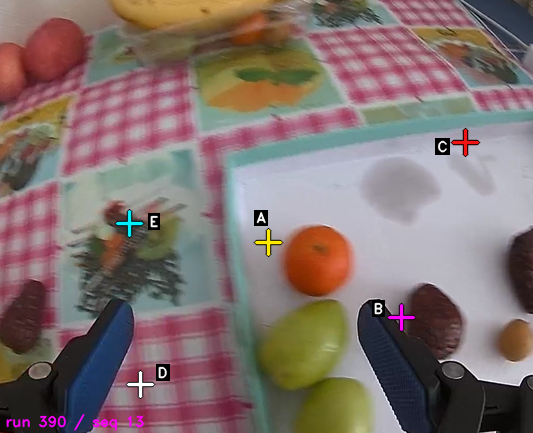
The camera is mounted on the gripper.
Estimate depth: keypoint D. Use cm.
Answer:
16.9 centimetres.
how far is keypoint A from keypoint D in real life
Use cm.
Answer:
11.8 centimetres.
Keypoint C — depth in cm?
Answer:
22.2 centimetres.
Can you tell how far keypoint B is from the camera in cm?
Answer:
17.5 centimetres.
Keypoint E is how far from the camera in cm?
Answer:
21.6 centimetres.
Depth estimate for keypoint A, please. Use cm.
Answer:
20.0 centimetres.
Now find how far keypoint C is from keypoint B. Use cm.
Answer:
14.8 centimetres.
